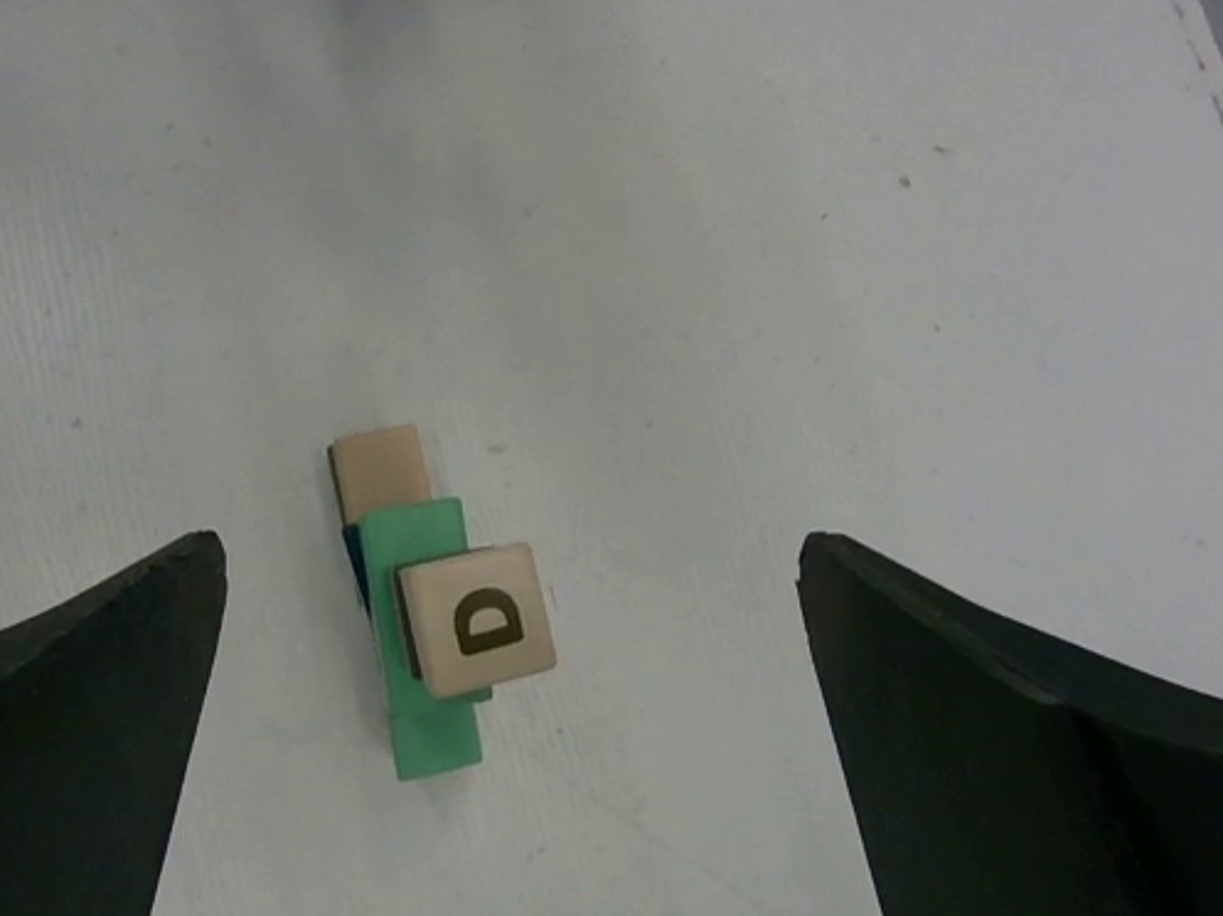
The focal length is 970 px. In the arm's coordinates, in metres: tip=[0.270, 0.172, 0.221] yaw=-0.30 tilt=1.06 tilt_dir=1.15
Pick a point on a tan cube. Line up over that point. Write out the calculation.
Tan cube: at (476, 614)
Where the gripper would land: (456, 546)
Gap right in the picture ≈ 0.004 m
Gap up in the picture ≈ -0.014 m
Picture right, in the arm's axes = (cos(yaw), sin(yaw)) = (cos(-0.30), sin(-0.30)) = (0.955, -0.296)
Picture up, in the arm's axes = (-sin(yaw), cos(yaw)) = (0.296, 0.955)
Move = gap right × picture right + gap up × picture up = 0.004 × (0.955, -0.296) + (-0.014) × (0.296, 0.955) = (0.000, -0.015) m
Goal = tip + move = (0.270, 0.172) + (0.000, -0.015) = (0.270, 0.157) m
Length of the move = √(0.000² + (-0.015)²) = 0.015 m
Lined up to begin with (within 0.02 m)? 0.015 < 0.02, so yes
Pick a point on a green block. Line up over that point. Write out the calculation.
Green block: at (431, 730)
Where the gripper would land: (456, 546)
Gap right in the picture ≈ 0.009 m (as if seen from straight overhead; perspective puts the point's pixel left of the landing spot)
Gap up in the picture ≈ -0.057 m
Picture right, in the arm's axes = (cos(yaw), sin(yaw)) = (cos(-0.30), sin(-0.30)) = (0.955, -0.296)
Picture up, in the arm's axes = (-sin(yaw), cos(yaw)) = (0.296, 0.955)
Move = gap right × picture right + gap up × picture up = 0.009 × (0.955, -0.296) + (-0.057) × (0.296, 0.955) = (-0.008, -0.057) m
Goal = tip + move = (0.270, 0.172) + (-0.008, -0.057) = (0.262, 0.115) m
Length of the move = √((-0.008)² + (-0.057)²) = 0.058 m
Lined up to begin with (within 0.02 m)? 0.058 ≥ 0.02, so no
